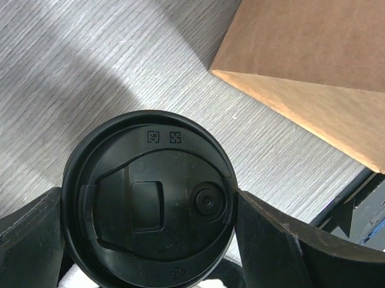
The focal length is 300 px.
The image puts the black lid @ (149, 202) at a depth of 13.2 centimetres.
